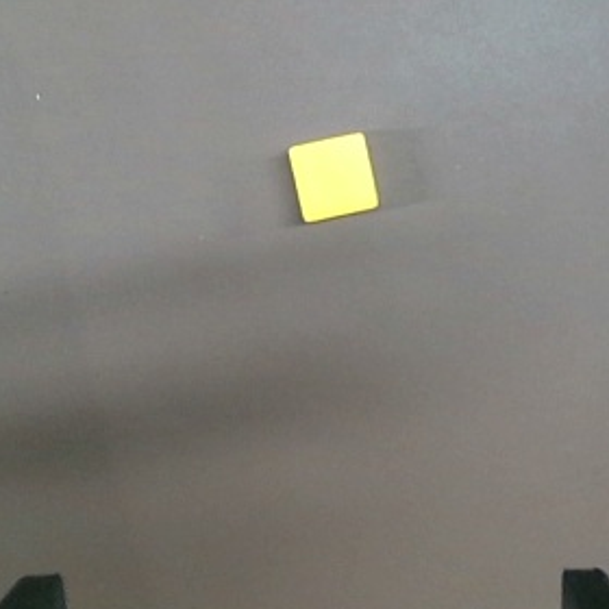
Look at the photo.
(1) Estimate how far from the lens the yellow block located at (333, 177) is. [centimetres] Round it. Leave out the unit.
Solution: 55
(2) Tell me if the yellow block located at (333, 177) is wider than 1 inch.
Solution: Yes
